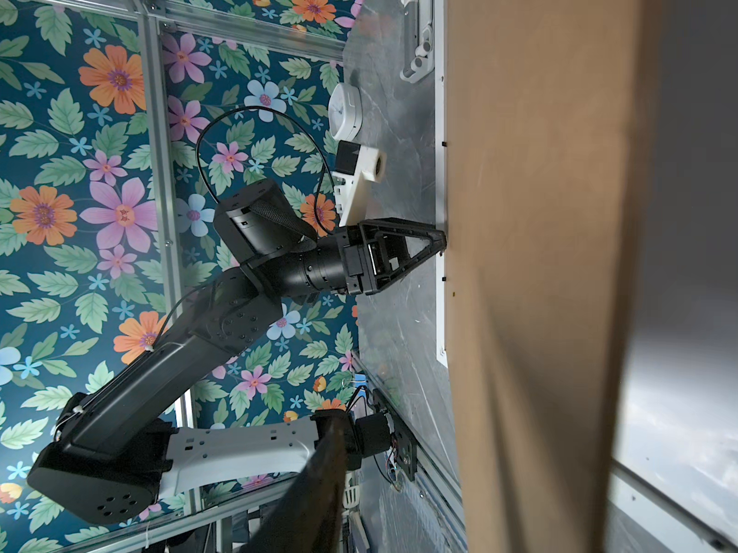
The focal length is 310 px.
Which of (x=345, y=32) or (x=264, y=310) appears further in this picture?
(x=345, y=32)

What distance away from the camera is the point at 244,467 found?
46.4 centimetres

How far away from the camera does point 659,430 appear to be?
14.4 centimetres

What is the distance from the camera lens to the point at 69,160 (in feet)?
2.305

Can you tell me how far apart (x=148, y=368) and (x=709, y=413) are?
43.1 centimetres

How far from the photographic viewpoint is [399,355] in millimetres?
541

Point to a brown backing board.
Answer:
(528,239)

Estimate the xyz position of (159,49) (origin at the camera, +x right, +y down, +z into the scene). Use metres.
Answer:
(-0.425, -0.441, 0.701)

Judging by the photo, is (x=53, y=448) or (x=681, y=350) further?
(x=53, y=448)

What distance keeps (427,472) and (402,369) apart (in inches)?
5.79

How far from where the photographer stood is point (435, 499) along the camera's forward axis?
44.1 cm

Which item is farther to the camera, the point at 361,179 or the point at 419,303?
the point at 419,303

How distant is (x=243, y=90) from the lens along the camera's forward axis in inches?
30.33

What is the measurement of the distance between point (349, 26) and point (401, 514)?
96.6 cm

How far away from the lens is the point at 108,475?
379mm

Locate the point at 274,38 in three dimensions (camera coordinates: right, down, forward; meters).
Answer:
(-0.216, -0.524, 0.751)

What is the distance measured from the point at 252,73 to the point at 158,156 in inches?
10.94

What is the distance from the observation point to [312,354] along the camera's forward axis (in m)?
0.878
